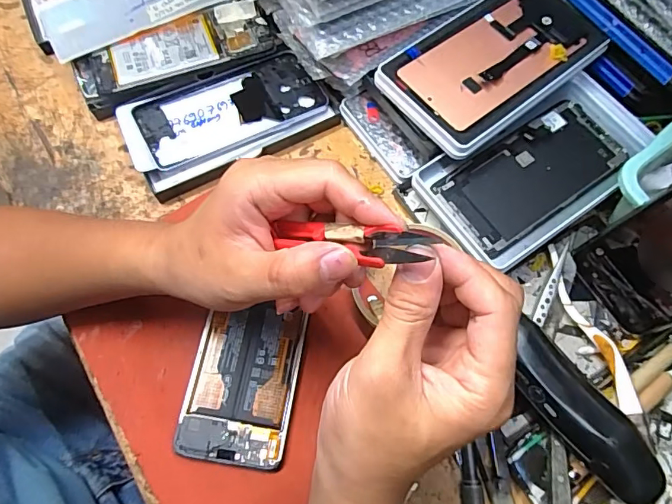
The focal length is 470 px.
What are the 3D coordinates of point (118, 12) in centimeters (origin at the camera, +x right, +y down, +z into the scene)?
(-20.6, -22.7, 44.0)

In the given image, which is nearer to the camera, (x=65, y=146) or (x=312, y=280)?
(x=312, y=280)

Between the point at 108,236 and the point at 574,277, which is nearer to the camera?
the point at 108,236

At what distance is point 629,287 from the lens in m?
0.34

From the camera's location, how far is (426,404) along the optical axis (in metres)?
0.21

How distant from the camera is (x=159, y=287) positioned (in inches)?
10.80

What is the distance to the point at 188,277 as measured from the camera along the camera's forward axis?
25.2cm

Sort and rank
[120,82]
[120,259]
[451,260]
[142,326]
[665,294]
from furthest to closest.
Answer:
[120,82], [142,326], [665,294], [120,259], [451,260]

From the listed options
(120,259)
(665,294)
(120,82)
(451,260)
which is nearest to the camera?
(451,260)

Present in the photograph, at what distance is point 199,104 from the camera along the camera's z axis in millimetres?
425

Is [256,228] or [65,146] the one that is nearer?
[256,228]

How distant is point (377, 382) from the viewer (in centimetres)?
20.9

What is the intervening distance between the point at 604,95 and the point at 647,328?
0.20m

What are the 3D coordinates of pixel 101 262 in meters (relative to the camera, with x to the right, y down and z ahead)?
(-0.143, 0.006, 0.289)

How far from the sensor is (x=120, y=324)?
14.12 inches

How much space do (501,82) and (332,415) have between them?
0.28m

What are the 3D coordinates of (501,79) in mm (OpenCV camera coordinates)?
(130, -136, 365)

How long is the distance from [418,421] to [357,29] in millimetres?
311

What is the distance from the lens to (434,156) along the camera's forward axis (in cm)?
37.1

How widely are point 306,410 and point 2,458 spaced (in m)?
0.24

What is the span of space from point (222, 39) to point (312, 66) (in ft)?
0.32

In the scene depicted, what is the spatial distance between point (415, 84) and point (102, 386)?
1.056ft

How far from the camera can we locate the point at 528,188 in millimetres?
375
